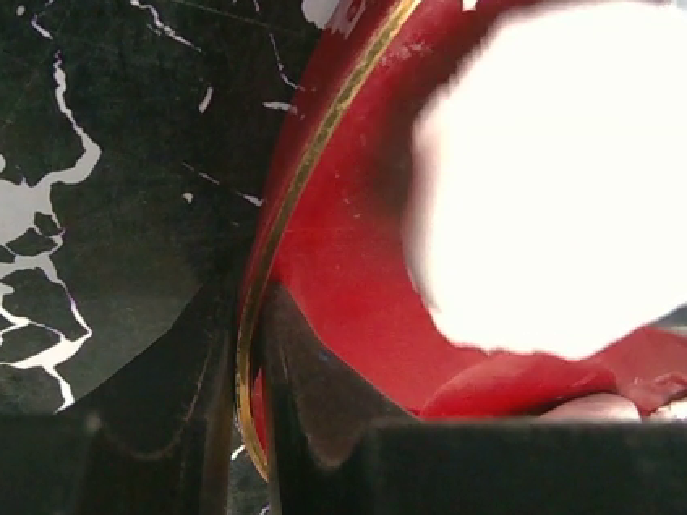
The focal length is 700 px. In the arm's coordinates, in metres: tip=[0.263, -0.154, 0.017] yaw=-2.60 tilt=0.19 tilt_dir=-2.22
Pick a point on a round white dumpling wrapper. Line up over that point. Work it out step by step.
Round white dumpling wrapper: pixel (585, 130)
Where the gripper would land: (243, 286)
Error right in the picture ≈ 0.050 m
Error up in the picture ≈ 0.053 m
Picture right, in the arm's axes = (cos(yaw), sin(yaw)) = (cos(-2.60), sin(-2.60)) = (-0.857, -0.516)
Picture up, in the arm's axes = (-sin(yaw), cos(yaw)) = (0.516, -0.857)
Move = error right × picture right + error up × picture up = 0.050 × (-0.857, -0.516) + 0.053 × (0.516, -0.857) = (-0.016, -0.071) m
Target = tip + move = (0.263, -0.154) + (-0.016, -0.071) = (0.247, -0.225) m
Length of the move = √((-0.016)² + (-0.071)²) = 0.073 m
Lined up already (within 0.02 m)? 0.073 ≥ 0.02, so no
